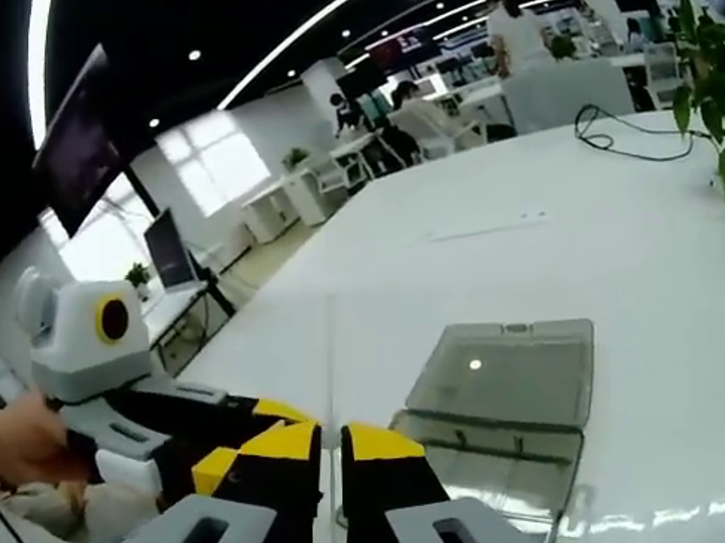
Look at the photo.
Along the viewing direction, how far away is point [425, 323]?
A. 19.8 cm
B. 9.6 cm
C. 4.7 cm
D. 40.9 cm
D
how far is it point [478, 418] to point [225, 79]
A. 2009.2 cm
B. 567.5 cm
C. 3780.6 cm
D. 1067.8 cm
B
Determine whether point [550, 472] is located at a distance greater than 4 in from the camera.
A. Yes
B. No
A
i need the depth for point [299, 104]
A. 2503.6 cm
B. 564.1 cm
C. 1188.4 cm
B
